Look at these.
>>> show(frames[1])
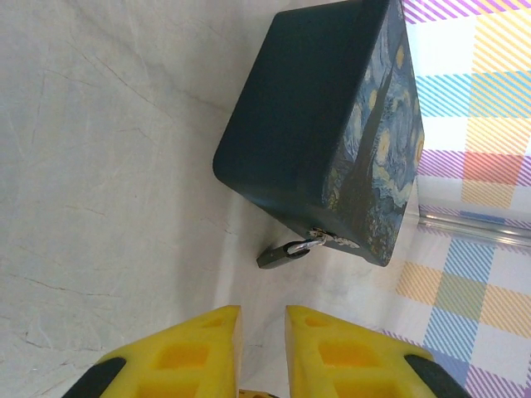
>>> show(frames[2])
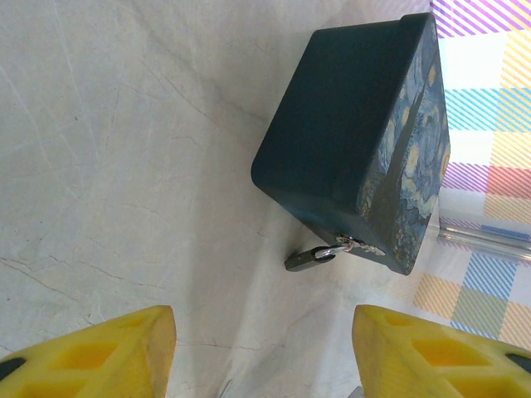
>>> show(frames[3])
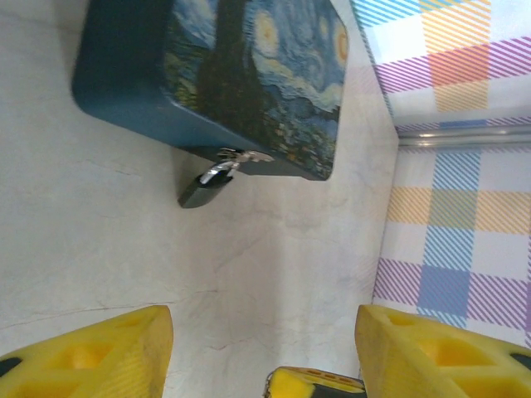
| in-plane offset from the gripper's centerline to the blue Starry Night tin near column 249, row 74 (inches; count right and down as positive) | [-0.2, -2.2] |
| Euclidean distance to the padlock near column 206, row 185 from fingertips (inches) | 5.2 |
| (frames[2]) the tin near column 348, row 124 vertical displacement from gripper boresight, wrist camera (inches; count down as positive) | -1.2 |
